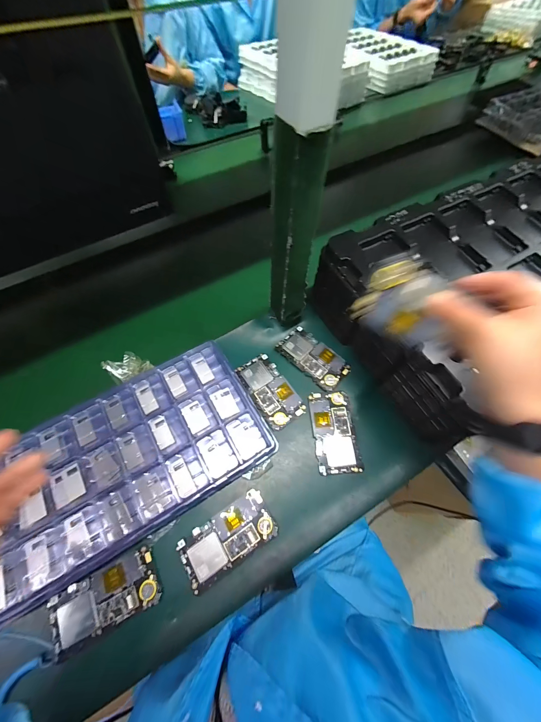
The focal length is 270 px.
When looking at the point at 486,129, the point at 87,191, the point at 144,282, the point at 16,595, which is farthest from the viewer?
the point at 486,129

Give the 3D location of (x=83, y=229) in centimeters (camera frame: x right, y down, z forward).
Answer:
(-37.8, -26.7, 54.9)

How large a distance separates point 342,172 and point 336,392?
0.774 m

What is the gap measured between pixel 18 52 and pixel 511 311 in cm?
65.9

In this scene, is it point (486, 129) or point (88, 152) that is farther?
point (486, 129)

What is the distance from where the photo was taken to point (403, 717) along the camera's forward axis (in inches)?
6.41

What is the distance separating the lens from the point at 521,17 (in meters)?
1.171

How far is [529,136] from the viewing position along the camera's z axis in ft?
2.488

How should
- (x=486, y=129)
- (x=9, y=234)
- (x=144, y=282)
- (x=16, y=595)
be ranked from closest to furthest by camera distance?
1. (x=16, y=595)
2. (x=9, y=234)
3. (x=144, y=282)
4. (x=486, y=129)

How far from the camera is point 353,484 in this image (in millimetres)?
393

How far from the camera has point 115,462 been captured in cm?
37.7

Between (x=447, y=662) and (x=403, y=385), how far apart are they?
0.286 meters

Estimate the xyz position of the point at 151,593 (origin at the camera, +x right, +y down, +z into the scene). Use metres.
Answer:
(-0.148, 0.289, 0.336)

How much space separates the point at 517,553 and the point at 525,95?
127.8 centimetres

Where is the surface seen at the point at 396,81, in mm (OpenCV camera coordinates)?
(452, -1004, 971)

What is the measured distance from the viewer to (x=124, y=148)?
0.549m

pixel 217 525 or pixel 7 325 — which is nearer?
pixel 217 525

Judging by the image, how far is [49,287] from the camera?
588mm

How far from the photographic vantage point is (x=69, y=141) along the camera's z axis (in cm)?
46.1

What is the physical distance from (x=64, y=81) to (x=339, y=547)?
894mm

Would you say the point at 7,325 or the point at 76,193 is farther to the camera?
the point at 7,325

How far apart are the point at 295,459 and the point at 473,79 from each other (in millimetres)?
1623

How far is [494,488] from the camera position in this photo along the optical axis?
23.2 centimetres
